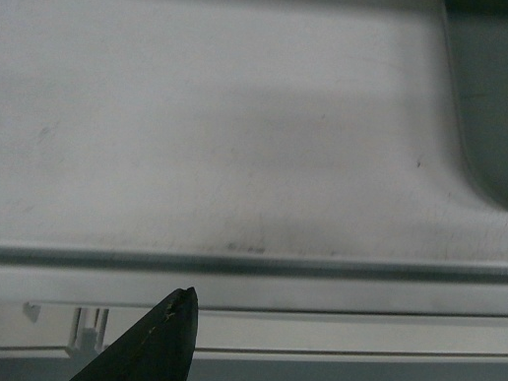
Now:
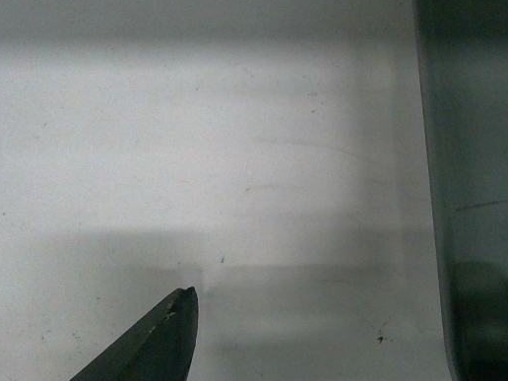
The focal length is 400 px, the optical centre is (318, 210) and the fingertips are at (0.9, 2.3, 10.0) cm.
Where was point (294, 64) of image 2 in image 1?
[363, 19]
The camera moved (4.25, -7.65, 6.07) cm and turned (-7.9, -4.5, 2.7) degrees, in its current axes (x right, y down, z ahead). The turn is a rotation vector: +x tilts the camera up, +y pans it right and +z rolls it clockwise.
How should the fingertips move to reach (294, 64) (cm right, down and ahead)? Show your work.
Same point in image 1: (363, 19)
Lens distortion: small
Without the rotation = (363, 19) rotated by (7.9, 4.5, -2.7) degrees = (389, -60)
Shift in y = -60 - 64 = -124 px
Pixels from centre = -60 - 210 = -270 px
Depth = (focal length · move down - pixels from centre · move ahead) / shift = (400 · (-7.65) - (-270) · 6.07) / (-124) = (-3060 - (-1638.9)) / (-124) = -1421.1 / (-124) = 11.5 cm
Right of the camera = (x - centre x) · depth / focal length = (294 - 318) · 11.5 / 400 = -0.7 cm
Down from the camera = (y - centre y) · depth / focal length = (64 - 210) · 11.5 / 400 = -4.2 cm
From the fingertips = (right, down, depth) - fingertips = (-0.7, -4.2, 11.5) - (0.9, 2.3, 10.0) = (-1.6, -6.5, 1.5) cm
Would the fingertips close on that exact spot? no
